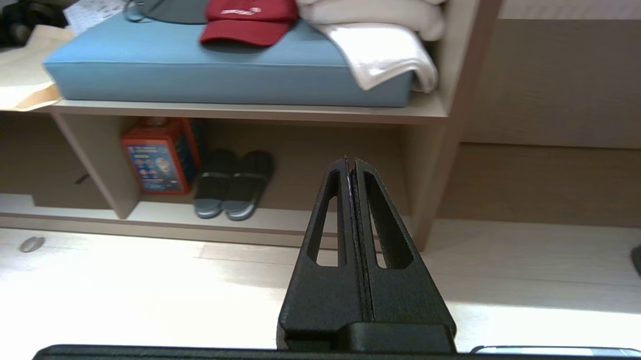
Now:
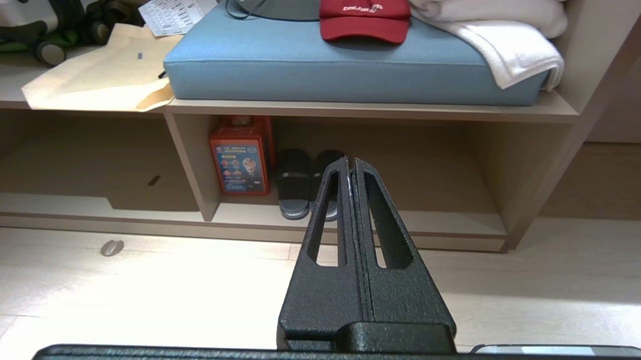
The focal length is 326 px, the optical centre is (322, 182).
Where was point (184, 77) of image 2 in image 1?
[64, 78]
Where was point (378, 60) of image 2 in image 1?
[245, 62]
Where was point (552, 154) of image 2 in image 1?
[434, 156]
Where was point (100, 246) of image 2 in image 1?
[21, 242]
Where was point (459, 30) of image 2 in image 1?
[331, 32]
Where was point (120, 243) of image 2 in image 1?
[41, 239]
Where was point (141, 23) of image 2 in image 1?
[64, 24]
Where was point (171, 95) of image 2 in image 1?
[58, 95]
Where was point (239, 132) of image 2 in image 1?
[151, 132]
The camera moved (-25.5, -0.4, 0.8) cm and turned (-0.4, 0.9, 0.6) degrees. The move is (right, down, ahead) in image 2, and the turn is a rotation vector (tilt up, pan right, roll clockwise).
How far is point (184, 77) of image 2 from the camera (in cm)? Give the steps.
Same point in image 1: (64, 78)
Lens distortion: small
With the camera's turn undone = (64, 78) rotated by (0.4, -0.9, -0.6) degrees = (54, 77)
Shift in x = 54 - 184 = -130 px
Pixels from centre = 54 - 322 = -268 px
Depth = (focal length · move right - pixels from centre · move ahead) / shift = (326 · (-25.5) - (-268) · 0.8) / (-130) = (-8313 - (-214.4)) / (-130) = -8098.6 / (-130) = 62.3 cm
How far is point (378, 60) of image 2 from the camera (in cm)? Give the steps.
Same point in image 1: (245, 62)
Lens distortion: small
With the camera's turn undone = (245, 62) rotated by (0.4, -0.9, -0.6) degrees = (238, 60)
Shift in x = 238 - 378 = -140 px
Pixels from centre = 238 - 322 = -84 px
Depth = (focal length · move right - pixels from centre · move ahead) / shift = (326 · (-25.5) - (-84) · 0.8) / (-140) = (-8313 - (-67.2)) / (-140) = -8245.8 / (-140) = 58.9 cm
